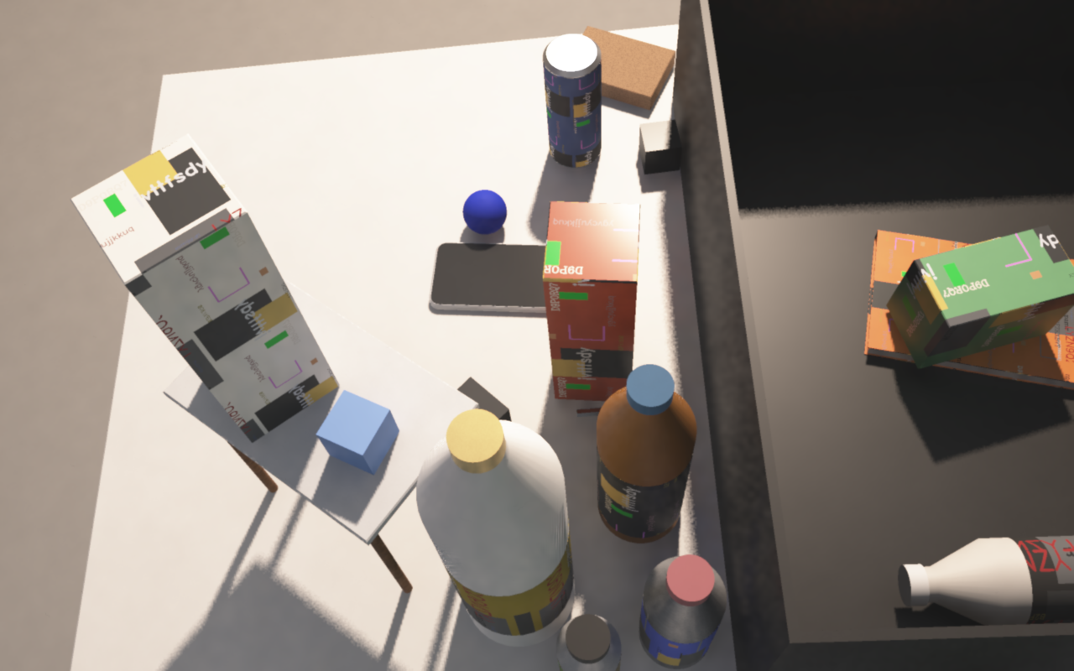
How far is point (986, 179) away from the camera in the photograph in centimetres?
94.0

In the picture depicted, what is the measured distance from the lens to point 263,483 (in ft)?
2.658

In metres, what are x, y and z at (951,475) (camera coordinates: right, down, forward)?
(0.339, 0.115, 0.798)

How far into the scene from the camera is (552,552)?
595 millimetres

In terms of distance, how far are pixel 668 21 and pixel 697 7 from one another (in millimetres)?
1592

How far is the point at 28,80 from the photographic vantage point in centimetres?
233.2

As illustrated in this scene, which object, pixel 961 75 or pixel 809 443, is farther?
pixel 961 75

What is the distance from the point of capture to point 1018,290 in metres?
0.772

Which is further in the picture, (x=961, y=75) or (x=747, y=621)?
(x=961, y=75)

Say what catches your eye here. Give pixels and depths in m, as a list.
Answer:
- bottle [999, 581]: 0.693 m
- box [209, 284]: 0.511 m

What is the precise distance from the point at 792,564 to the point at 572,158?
1.434ft

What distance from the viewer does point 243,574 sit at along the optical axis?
0.796 meters

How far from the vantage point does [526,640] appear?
737mm

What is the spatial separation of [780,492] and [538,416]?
21.3 centimetres

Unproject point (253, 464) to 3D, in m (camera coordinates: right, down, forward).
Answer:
(-0.225, 0.103, 0.776)

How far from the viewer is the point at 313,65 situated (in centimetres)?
107.1

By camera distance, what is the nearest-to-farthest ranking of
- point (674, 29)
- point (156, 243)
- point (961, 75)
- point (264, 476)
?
point (156, 243) < point (264, 476) < point (961, 75) < point (674, 29)

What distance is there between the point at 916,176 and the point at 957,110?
9.9cm
